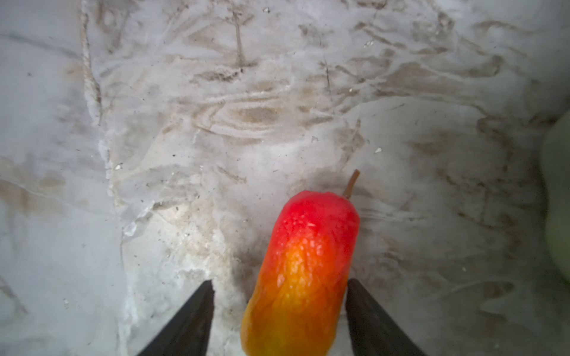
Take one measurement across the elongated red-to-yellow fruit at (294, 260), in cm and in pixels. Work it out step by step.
True size ≈ 3.5 cm
Edge pixels: (265, 254), (348, 273)
Apparent size = √((348 - 265)² + (273 - 254)²) = 85 px
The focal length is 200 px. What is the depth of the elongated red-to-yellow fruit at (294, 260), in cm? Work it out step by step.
Depth = focal length · true size / apparent size = 200 · 3.5 / 85 = 8.2 cm
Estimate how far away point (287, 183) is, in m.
0.12
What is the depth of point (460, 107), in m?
0.11
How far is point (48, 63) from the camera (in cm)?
12.6
